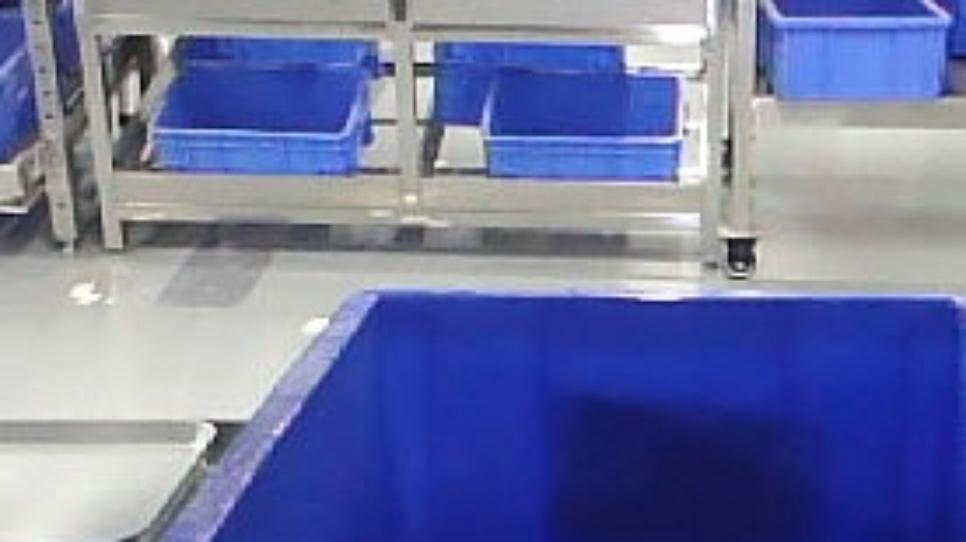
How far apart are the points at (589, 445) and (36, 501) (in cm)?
38.9
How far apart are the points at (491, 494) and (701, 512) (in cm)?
12.1
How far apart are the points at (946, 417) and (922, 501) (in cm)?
5.4
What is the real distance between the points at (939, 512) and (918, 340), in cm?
10.0
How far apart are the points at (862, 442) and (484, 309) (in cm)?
22.5
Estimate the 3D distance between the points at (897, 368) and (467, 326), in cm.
24.1
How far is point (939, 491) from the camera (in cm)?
97.1
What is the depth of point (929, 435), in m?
0.963
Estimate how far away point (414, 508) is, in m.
0.987
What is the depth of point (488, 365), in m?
0.964
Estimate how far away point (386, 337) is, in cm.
95.0
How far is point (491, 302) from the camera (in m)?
0.957
